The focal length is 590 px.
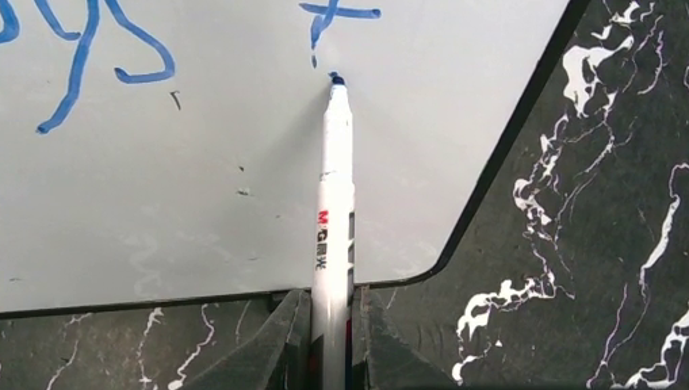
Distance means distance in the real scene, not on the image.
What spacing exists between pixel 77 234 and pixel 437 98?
13.3cm

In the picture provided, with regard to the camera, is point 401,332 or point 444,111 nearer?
point 444,111

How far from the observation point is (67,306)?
0.824 ft

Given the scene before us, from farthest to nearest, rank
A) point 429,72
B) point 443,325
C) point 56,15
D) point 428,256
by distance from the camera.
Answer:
point 443,325
point 428,256
point 429,72
point 56,15

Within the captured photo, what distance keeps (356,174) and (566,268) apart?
0.184 m

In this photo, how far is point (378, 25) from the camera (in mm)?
152

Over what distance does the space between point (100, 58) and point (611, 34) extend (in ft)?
0.955

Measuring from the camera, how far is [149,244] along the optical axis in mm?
221

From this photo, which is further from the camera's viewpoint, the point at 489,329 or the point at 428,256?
the point at 489,329

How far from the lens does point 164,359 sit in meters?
0.285

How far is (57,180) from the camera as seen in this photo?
0.183m

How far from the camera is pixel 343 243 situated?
143 mm

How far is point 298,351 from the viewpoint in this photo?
0.351 feet

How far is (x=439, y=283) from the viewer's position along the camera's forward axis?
31.5 centimetres

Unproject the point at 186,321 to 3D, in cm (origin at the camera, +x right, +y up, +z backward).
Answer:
(-7.8, -6.2, -28.7)

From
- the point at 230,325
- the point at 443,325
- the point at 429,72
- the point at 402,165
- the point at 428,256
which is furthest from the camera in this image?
the point at 443,325

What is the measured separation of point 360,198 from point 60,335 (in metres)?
0.165

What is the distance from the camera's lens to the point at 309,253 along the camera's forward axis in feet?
0.807

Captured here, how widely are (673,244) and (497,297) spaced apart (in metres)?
0.120

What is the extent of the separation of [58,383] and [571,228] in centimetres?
28.1

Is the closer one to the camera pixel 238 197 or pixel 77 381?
pixel 238 197

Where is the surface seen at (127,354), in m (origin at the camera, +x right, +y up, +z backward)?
(-0.104, -0.077, -0.281)

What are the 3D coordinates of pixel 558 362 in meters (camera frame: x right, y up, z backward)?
(0.124, -0.097, -0.330)
